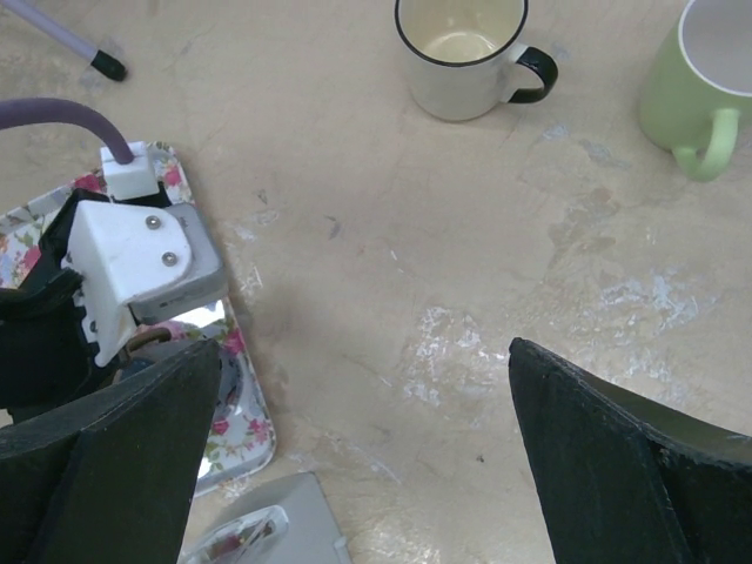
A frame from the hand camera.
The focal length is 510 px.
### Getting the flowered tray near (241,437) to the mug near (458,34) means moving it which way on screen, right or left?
right

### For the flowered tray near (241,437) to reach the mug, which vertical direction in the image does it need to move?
up

